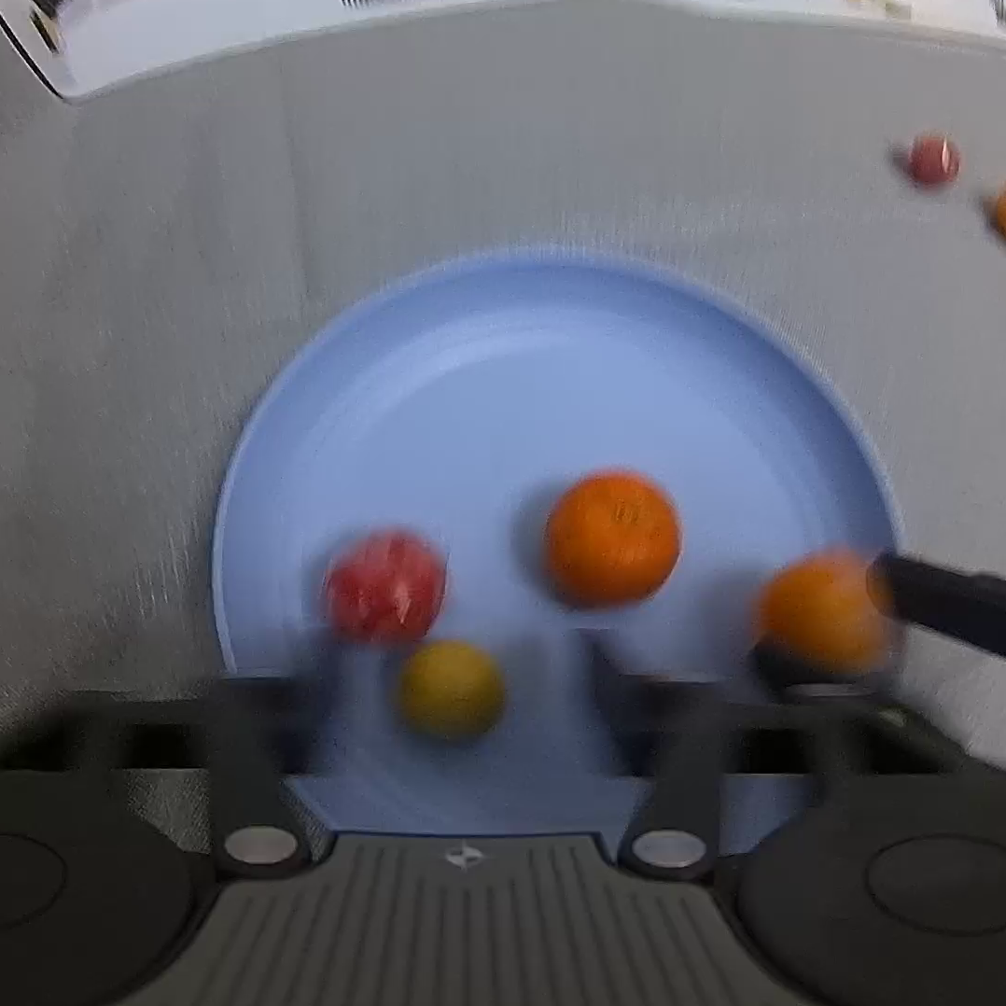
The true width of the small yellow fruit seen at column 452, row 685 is 2.6 cm.
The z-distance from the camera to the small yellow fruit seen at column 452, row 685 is 16.4 cm.
